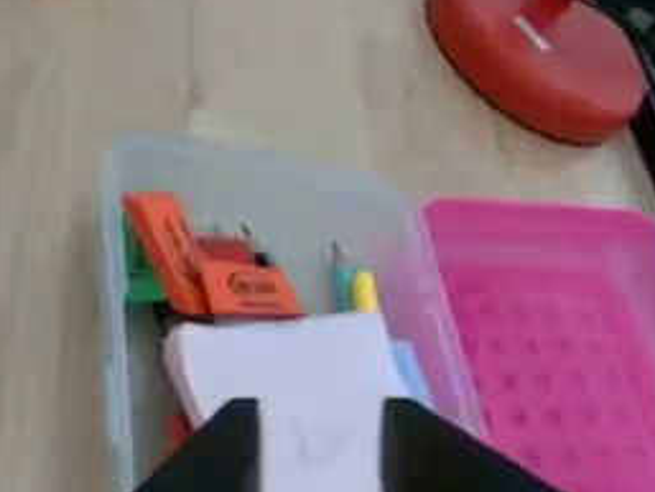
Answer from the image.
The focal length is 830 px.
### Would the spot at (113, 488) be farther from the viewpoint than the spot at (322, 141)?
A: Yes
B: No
B

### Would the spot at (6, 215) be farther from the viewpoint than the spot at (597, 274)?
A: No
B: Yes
A

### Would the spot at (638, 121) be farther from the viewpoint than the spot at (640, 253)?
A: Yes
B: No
A

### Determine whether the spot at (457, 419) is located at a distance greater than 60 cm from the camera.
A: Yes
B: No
B

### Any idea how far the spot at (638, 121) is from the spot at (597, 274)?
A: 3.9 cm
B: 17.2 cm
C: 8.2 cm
B

